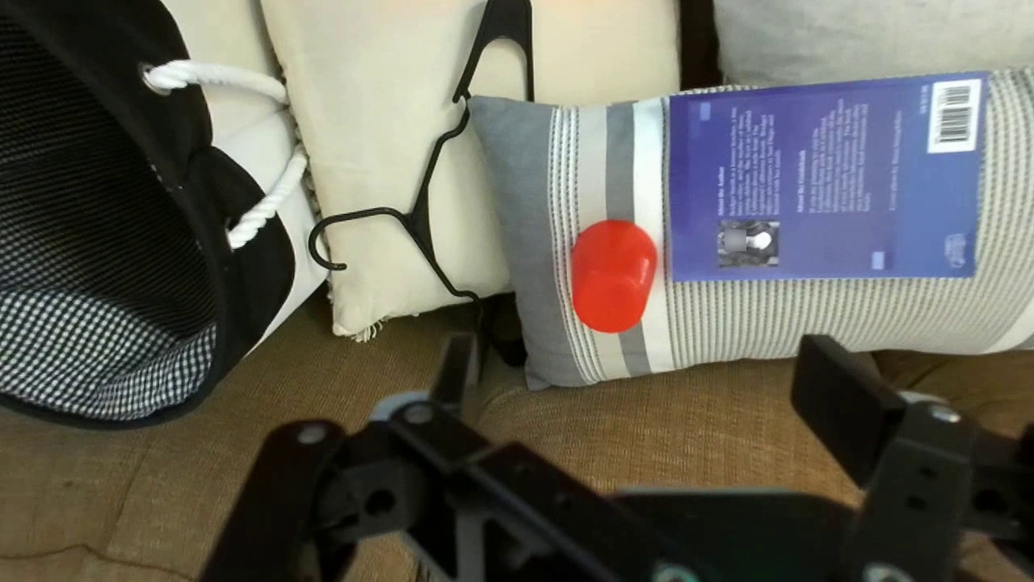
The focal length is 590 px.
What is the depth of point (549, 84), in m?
0.57
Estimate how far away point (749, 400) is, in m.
0.63
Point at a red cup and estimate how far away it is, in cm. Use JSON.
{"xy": [615, 251], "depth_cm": 47.9}
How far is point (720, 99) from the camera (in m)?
0.48
